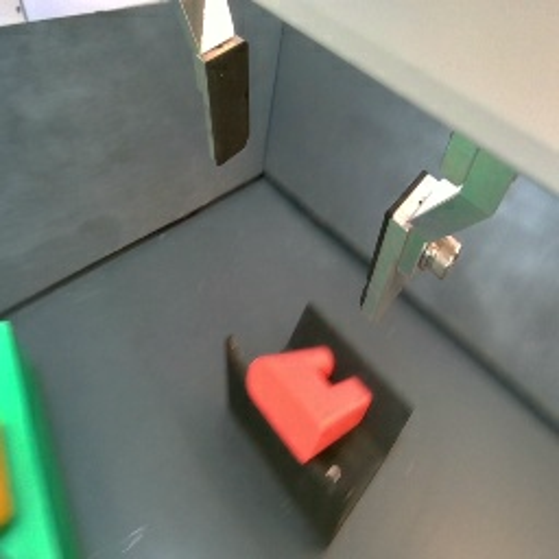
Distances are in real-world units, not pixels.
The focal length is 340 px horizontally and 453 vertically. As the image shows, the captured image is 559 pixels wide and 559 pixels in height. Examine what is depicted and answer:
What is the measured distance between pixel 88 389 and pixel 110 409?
1.11 inches

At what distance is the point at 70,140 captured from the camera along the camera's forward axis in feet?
1.260

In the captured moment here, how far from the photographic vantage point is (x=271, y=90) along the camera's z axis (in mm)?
539

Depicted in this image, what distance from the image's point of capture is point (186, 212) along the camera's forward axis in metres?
0.454

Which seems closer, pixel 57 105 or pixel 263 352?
pixel 263 352

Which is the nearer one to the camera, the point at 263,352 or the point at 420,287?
the point at 263,352

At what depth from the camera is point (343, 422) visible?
0.253 metres

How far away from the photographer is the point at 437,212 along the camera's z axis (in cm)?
9.9

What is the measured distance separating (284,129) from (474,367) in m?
0.349

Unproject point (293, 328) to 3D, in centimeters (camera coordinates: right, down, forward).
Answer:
(2.2, 3.8, 37.0)

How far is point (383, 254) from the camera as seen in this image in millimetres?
119

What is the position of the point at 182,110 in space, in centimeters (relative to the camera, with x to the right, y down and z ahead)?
(-12.2, -17.3, 45.7)

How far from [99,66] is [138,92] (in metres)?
0.047

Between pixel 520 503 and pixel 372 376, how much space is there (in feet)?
0.465

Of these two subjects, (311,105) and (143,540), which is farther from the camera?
(311,105)

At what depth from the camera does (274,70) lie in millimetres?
542

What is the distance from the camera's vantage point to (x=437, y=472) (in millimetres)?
292

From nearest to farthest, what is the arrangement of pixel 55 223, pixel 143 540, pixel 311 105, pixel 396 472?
pixel 143 540 → pixel 396 472 → pixel 55 223 → pixel 311 105

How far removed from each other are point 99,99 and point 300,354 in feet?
1.081

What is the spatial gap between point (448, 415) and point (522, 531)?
82mm

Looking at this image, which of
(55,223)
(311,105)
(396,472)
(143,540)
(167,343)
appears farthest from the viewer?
(311,105)

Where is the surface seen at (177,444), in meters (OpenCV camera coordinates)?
(-0.081, 0.104, 0.290)

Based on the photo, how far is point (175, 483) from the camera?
272mm
